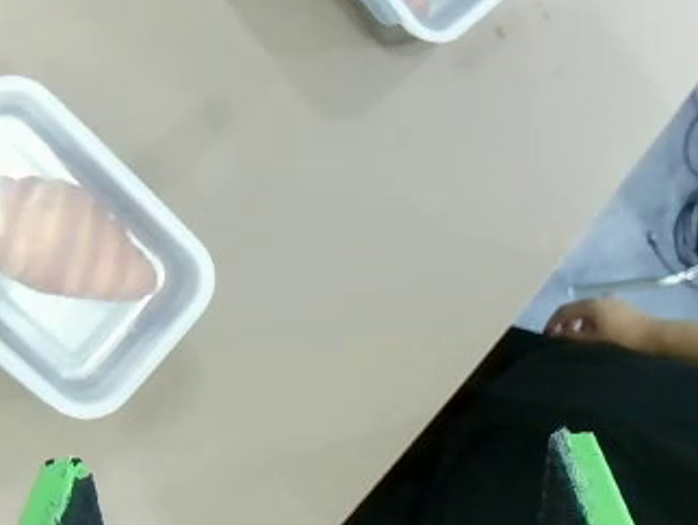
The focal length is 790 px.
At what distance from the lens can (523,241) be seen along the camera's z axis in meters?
0.66

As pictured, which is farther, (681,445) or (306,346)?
(306,346)

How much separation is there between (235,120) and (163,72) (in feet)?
0.20

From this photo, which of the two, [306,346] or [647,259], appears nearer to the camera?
[306,346]

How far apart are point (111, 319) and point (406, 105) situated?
276 millimetres

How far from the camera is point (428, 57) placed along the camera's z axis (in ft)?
2.02

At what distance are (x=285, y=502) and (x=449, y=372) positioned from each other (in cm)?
16.8

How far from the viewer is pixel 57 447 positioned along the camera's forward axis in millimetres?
490

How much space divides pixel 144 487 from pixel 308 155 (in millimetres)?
263

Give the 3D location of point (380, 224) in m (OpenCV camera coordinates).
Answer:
(0.024, -0.029, 0.597)

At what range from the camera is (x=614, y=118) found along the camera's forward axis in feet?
2.34

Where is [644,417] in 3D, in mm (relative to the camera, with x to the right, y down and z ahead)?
(218, 112, 546)

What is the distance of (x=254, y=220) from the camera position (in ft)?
1.81

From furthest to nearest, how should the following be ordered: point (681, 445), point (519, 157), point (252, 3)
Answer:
point (519, 157)
point (252, 3)
point (681, 445)

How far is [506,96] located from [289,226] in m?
0.23

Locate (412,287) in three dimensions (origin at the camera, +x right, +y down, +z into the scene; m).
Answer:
(0.050, 0.019, 0.612)

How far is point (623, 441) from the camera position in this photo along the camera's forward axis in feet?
1.77

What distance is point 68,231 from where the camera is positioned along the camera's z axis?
44.9 cm

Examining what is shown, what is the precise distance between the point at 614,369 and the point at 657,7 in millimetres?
386

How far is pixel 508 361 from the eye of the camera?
0.71 metres

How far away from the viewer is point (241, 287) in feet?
1.80

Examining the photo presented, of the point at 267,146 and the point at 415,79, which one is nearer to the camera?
the point at 267,146

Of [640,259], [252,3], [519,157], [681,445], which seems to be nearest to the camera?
[681,445]
